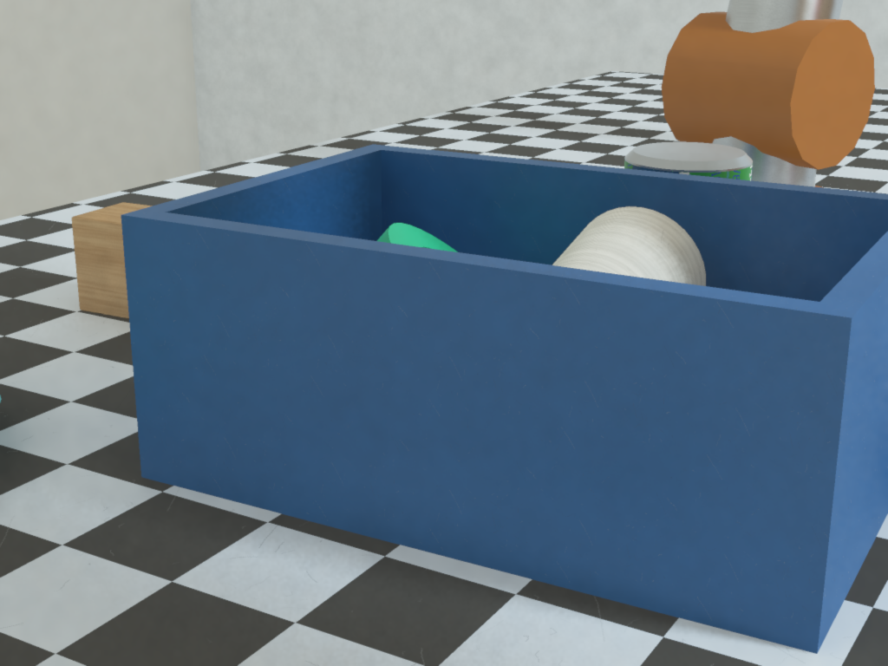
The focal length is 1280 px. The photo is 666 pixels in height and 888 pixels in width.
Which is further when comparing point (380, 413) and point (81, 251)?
point (81, 251)

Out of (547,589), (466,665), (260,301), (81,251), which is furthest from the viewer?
(81,251)

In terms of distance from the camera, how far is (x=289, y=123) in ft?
12.967

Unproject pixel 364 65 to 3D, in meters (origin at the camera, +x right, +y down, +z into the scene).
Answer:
(-0.232, -0.782, 3.755)

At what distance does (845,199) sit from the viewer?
57.7 centimetres

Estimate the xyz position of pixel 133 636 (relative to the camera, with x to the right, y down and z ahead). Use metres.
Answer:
(-0.108, 0.106, 0.449)

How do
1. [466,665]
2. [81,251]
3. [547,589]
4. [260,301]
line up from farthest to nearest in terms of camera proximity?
[81,251]
[260,301]
[547,589]
[466,665]

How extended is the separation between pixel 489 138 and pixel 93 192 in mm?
2592

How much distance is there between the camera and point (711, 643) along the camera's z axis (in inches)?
17.48

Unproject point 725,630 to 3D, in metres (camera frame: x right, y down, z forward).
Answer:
(0.099, 0.105, 0.452)

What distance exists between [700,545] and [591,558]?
1.69 inches

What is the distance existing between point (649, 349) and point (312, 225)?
253 millimetres

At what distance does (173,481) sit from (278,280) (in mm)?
118

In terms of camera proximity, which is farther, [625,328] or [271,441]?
[271,441]

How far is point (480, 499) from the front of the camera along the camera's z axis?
0.488m

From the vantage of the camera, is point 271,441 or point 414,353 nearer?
point 414,353

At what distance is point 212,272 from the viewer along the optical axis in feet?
1.715

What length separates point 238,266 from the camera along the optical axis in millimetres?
515

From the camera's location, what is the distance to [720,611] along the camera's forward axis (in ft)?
1.482

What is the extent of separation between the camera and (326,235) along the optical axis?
504 mm

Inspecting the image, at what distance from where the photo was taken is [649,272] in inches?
21.84

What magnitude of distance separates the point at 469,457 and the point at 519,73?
312.0 centimetres

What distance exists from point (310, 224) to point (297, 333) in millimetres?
142
